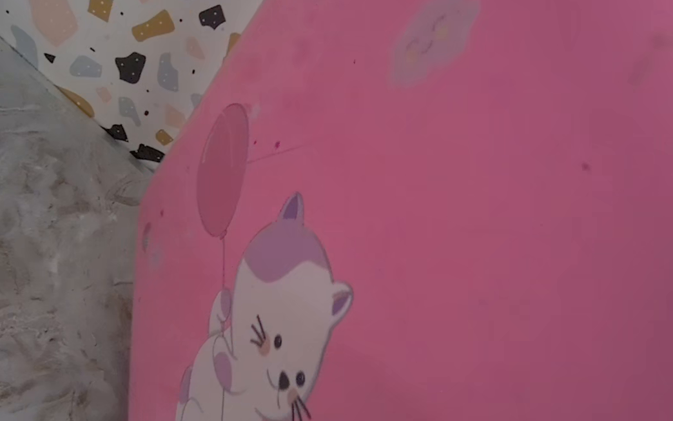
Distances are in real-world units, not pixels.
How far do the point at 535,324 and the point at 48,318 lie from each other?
41.6 centimetres

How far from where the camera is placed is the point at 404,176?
0.14m

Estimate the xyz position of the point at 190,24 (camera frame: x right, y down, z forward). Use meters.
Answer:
(-0.159, -0.183, 0.470)

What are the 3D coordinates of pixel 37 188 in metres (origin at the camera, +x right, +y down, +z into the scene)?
(-0.310, -0.022, 0.414)

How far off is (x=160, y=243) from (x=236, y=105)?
11.5 centimetres

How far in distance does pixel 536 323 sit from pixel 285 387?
0.09 meters

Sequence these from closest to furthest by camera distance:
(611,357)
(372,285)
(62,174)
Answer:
1. (611,357)
2. (372,285)
3. (62,174)

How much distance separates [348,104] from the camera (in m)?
0.18

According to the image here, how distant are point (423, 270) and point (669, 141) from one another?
5.8 centimetres

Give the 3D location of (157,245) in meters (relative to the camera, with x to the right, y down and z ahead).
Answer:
(-0.135, 0.025, 0.307)

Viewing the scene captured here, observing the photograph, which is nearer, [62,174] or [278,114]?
[278,114]

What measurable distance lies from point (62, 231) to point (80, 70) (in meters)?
0.18

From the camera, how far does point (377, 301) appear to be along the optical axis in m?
0.14

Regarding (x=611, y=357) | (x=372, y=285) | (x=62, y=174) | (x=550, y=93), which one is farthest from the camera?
(x=62, y=174)

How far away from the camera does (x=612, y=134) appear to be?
0.350ft

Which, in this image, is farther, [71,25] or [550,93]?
[71,25]

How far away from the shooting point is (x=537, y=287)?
10.6 cm

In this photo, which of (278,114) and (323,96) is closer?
(323,96)

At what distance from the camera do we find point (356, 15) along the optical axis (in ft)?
0.62

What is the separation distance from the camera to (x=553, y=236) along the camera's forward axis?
10.7cm

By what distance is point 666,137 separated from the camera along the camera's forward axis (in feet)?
0.33

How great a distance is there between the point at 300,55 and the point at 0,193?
34.8 cm

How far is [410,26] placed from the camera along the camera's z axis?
16.2 centimetres
